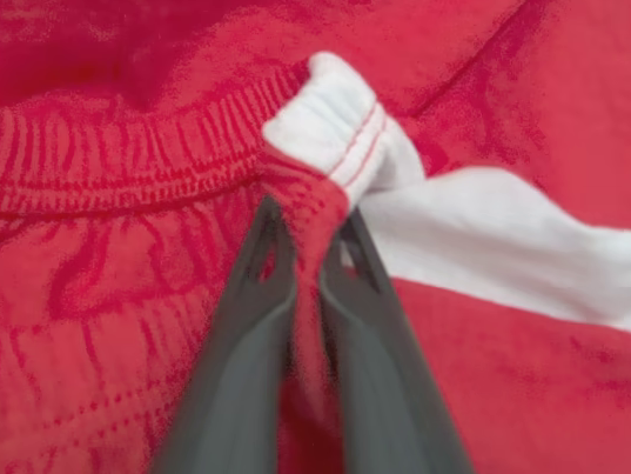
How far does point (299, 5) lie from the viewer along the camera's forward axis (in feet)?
0.41

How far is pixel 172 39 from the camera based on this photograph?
0.397 ft

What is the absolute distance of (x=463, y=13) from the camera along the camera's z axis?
4.86 inches

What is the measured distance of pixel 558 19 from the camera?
129 mm

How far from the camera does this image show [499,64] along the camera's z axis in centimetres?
12.9

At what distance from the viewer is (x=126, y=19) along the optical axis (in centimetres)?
11.6

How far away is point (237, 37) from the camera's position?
0.12 metres

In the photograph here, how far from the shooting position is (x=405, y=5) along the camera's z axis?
0.411 ft

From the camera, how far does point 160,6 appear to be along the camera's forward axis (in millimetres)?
117
